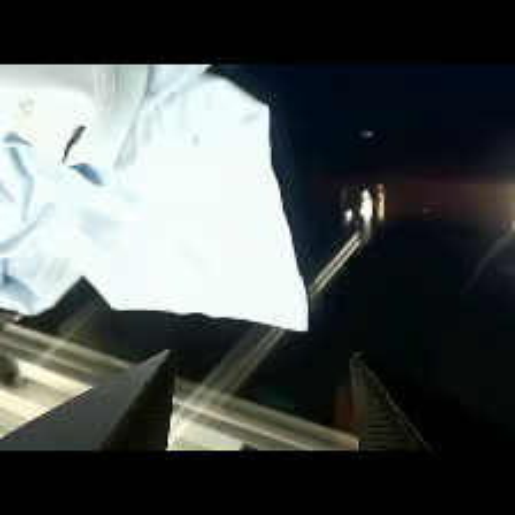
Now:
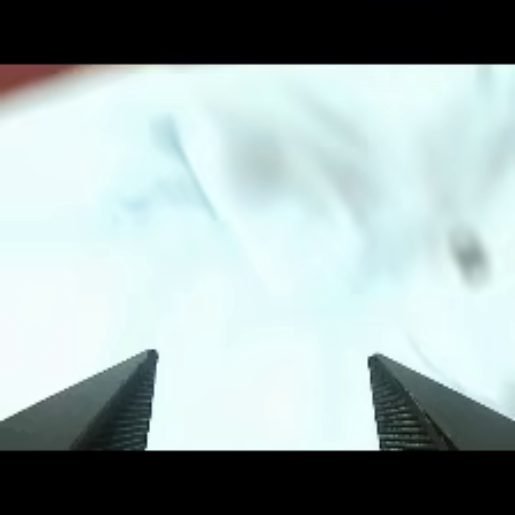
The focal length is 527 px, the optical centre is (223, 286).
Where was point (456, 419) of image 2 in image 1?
on the gripper
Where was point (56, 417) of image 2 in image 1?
on the gripper
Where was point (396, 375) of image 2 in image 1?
on the gripper
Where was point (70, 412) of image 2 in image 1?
on the gripper
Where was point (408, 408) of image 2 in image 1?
on the gripper
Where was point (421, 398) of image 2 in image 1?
on the gripper
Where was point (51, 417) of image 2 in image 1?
on the gripper
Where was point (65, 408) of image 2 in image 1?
on the gripper
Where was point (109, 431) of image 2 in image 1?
on the gripper
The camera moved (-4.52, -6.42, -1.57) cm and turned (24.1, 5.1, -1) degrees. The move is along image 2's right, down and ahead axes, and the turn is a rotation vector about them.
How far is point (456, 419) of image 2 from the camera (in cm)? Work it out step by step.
In image 1: it moves with the camera, so can't triangulate
Depth: about 11.5 cm
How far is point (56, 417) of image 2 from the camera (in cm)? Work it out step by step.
In image 1: it moves with the camera, so can't triangulate
Depth: about 11.3 cm
